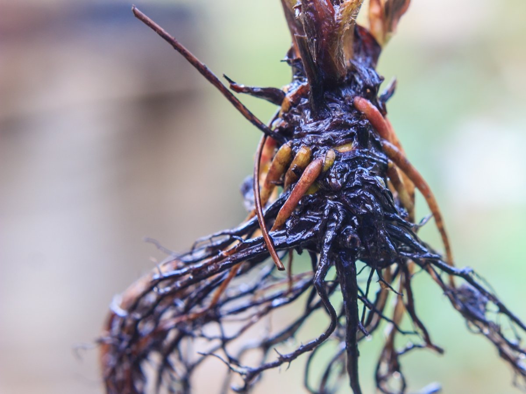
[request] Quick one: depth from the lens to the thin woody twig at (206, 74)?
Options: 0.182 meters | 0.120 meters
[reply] 0.120 meters
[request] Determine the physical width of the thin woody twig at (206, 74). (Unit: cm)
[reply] 0.2 centimeters
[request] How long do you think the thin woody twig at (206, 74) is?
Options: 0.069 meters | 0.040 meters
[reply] 0.040 meters
